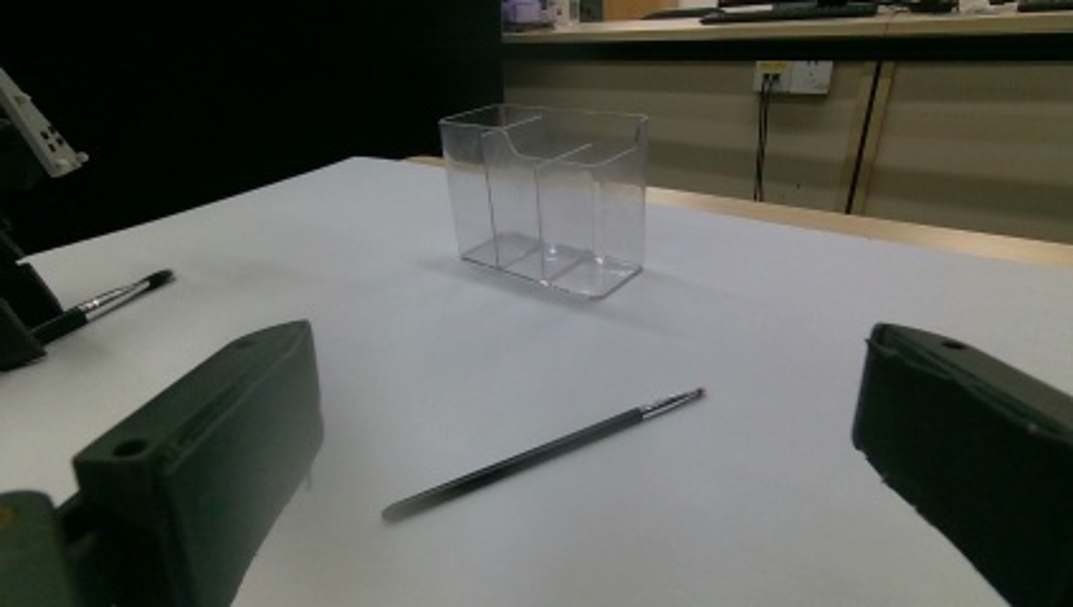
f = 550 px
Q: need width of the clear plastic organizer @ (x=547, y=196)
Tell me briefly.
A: From the image, the width of the clear plastic organizer @ (x=547, y=196) is estimated at 13.1 cm.
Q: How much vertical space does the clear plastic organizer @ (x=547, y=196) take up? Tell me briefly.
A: The clear plastic organizer @ (x=547, y=196) rises 9.7 cm from the tabletop.
